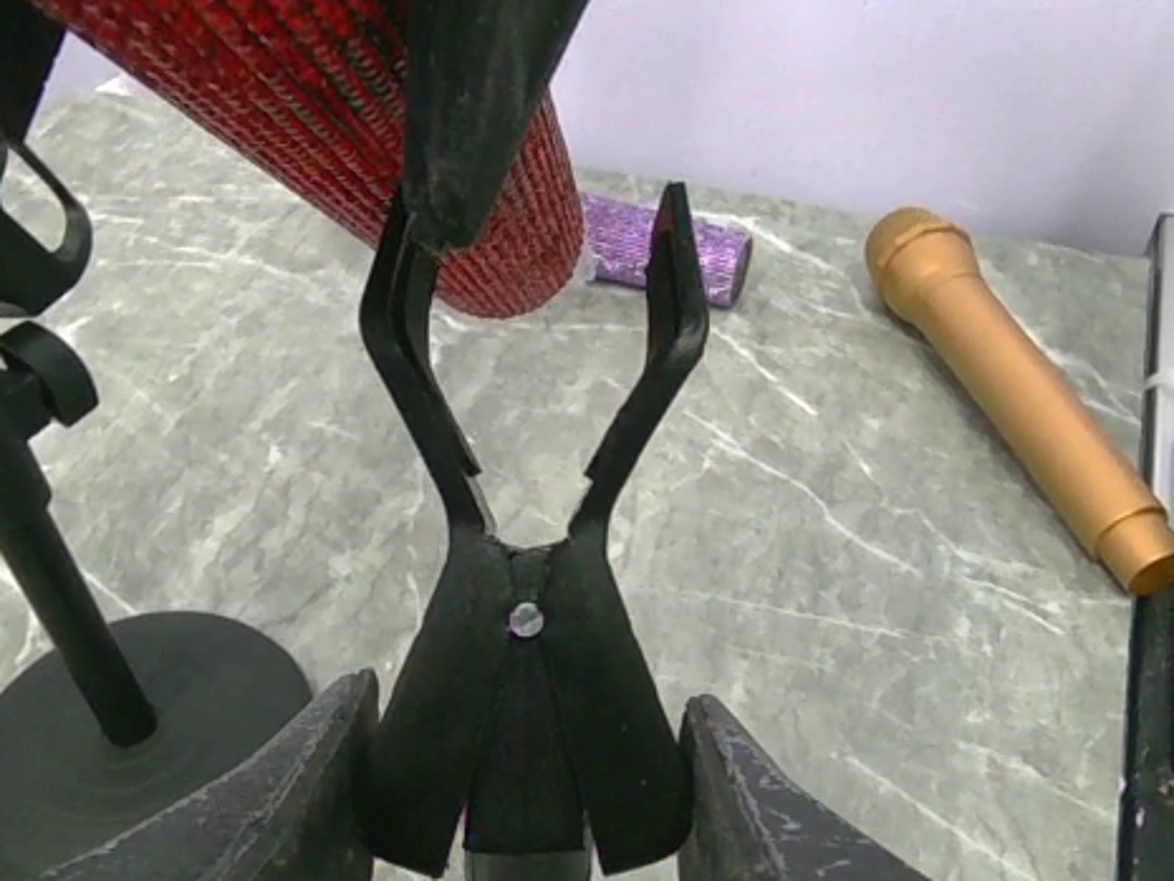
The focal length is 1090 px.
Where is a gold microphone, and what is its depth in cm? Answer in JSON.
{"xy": [920, 251], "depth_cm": 51.0}
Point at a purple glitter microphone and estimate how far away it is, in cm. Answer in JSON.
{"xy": [622, 223], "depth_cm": 55.5}
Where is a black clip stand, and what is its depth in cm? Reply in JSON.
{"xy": [160, 692], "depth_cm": 36.8}
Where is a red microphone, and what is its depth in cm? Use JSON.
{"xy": [271, 49], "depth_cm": 9.1}
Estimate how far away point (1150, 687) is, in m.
0.38
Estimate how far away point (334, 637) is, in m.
0.41
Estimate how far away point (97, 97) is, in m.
0.74
